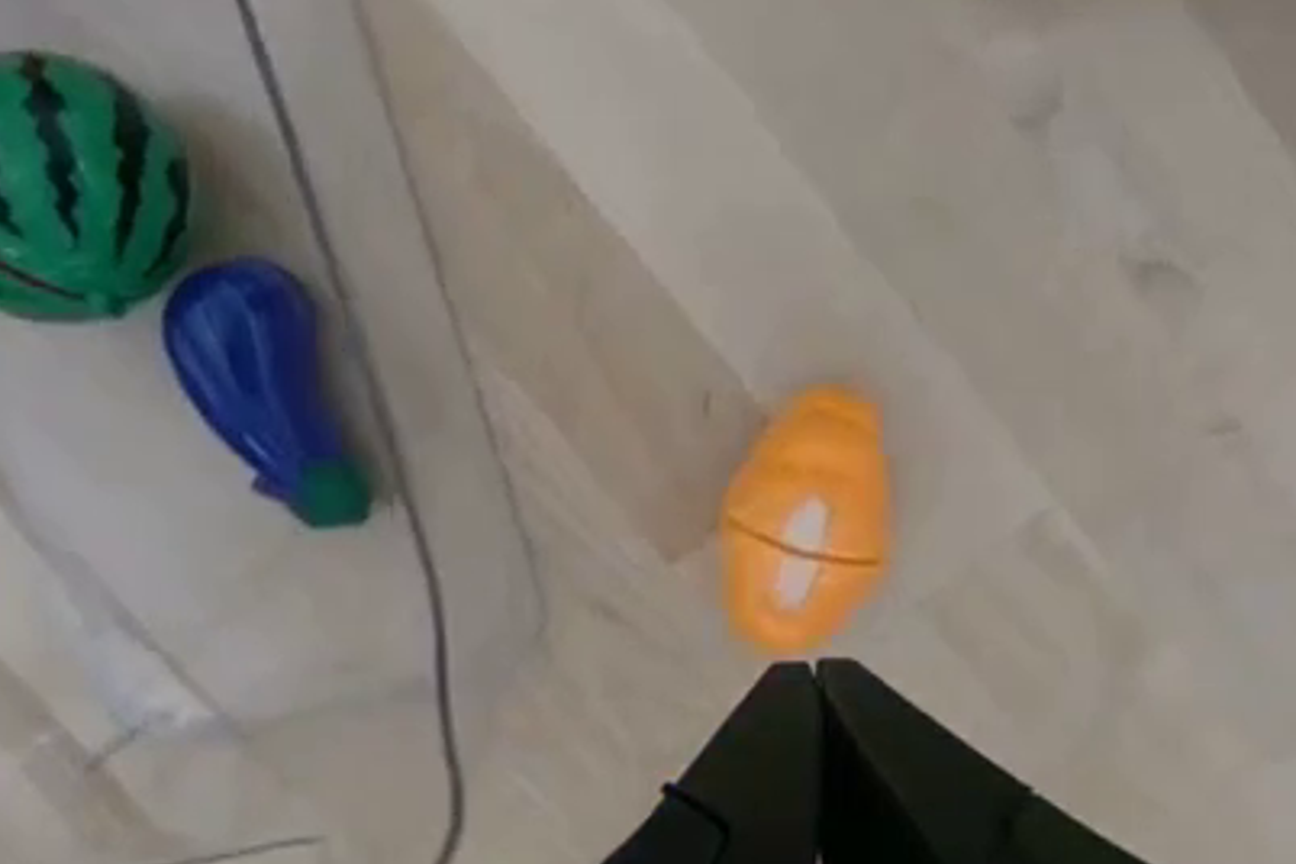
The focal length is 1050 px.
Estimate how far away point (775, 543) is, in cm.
25.9
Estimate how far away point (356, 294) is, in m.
0.284
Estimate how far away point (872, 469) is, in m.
0.263
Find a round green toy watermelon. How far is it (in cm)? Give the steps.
Location: (40, 162)
Edges: (43, 53), (43, 317)
Apparent size = 317 - 53 = 264 px
Actual size: about 5.9 cm
Distance from the camera = focal length * actual size / apparent size = 1050 * 5.9 / 264 = 23.5 cm
